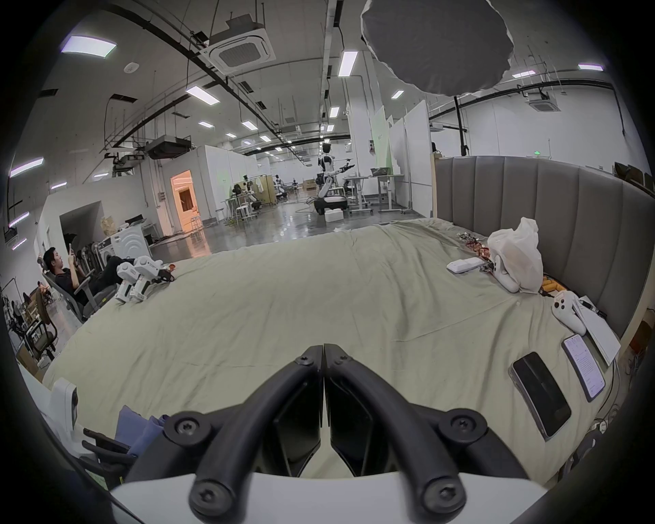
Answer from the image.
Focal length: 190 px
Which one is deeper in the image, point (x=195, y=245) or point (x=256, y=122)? point (x=256, y=122)
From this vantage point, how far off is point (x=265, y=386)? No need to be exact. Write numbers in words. six centimetres
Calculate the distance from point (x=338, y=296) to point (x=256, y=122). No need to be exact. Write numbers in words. eight hundred nine centimetres
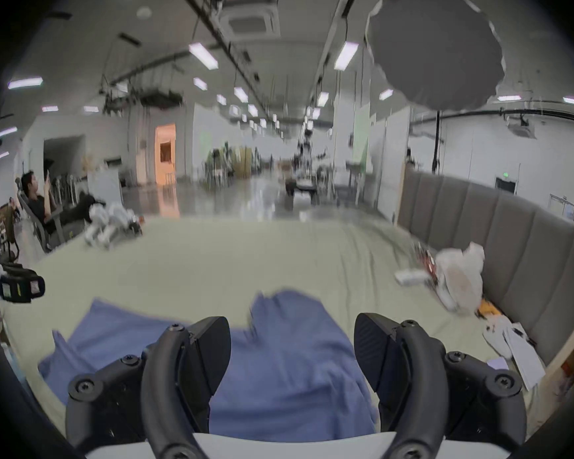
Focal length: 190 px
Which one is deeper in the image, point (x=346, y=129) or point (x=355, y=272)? point (x=346, y=129)
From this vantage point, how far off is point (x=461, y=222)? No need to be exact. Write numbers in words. fifty-three centimetres
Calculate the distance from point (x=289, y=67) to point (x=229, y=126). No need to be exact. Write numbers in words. three hundred twenty-three centimetres
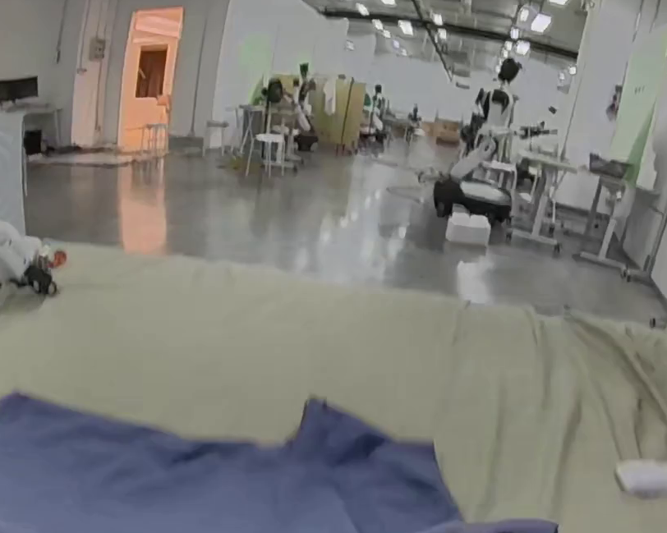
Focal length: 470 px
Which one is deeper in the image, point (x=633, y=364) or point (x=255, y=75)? point (x=255, y=75)
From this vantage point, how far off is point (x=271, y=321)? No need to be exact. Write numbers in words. eighty-seven centimetres
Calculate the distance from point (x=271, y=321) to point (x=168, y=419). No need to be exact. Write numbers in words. thirty-two centimetres
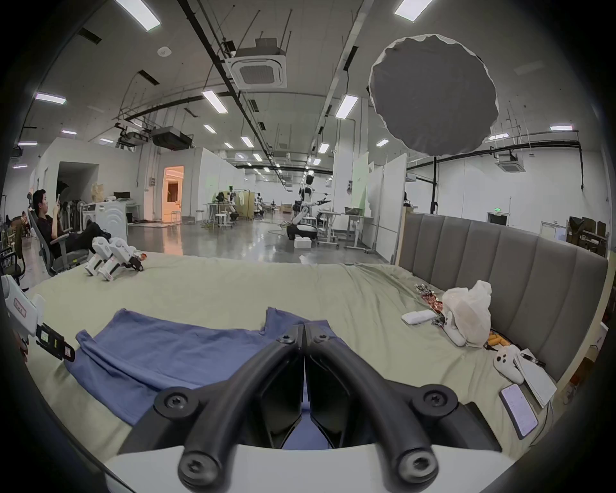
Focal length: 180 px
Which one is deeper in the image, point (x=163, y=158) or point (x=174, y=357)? point (x=163, y=158)
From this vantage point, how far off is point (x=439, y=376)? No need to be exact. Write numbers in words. twenty-seven centimetres
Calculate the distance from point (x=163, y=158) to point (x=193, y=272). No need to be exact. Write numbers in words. seven hundred eighty-four centimetres
